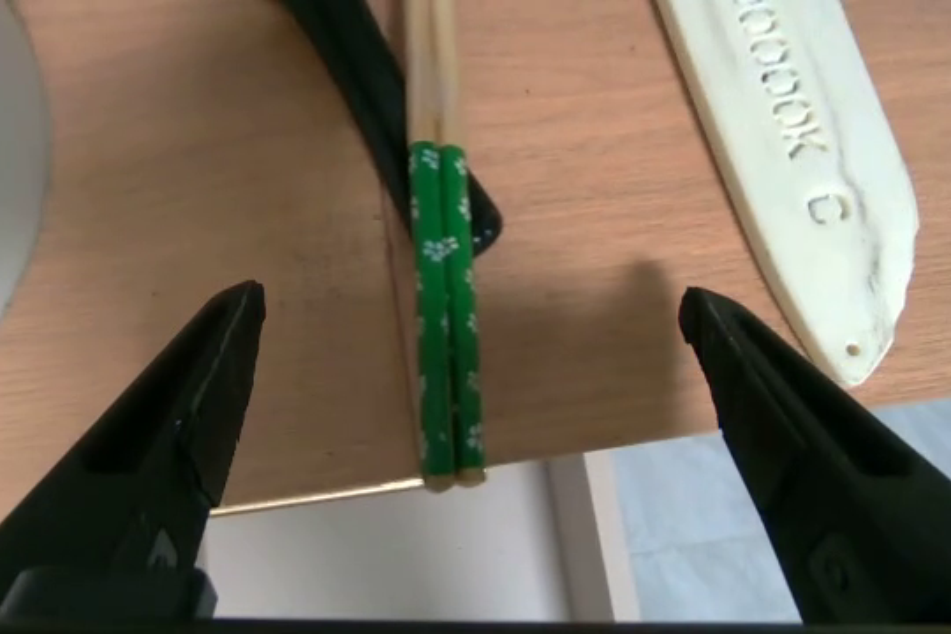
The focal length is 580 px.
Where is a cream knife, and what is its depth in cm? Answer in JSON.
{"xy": [798, 178], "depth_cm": 14.8}
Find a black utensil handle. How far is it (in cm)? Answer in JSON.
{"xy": [349, 88], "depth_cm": 15.6}
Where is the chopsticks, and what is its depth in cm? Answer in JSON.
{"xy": [446, 317], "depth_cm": 13.3}
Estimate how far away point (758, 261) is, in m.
0.15
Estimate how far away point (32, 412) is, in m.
0.15
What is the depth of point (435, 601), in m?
0.52
